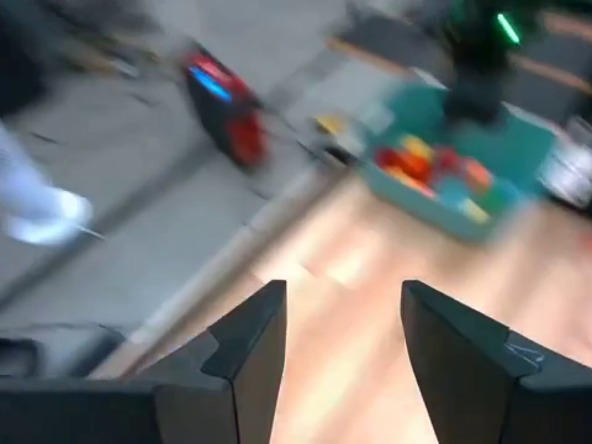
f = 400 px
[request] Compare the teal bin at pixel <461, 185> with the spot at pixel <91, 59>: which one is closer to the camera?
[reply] the teal bin at pixel <461, 185>
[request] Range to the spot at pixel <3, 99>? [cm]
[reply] 220.4 centimetres
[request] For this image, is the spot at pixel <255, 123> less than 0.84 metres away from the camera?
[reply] no
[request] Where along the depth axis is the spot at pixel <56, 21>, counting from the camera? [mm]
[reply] 2862 millimetres
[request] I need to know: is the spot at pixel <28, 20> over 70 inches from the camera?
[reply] yes
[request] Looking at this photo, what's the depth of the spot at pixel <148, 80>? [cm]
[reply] 244.3 centimetres
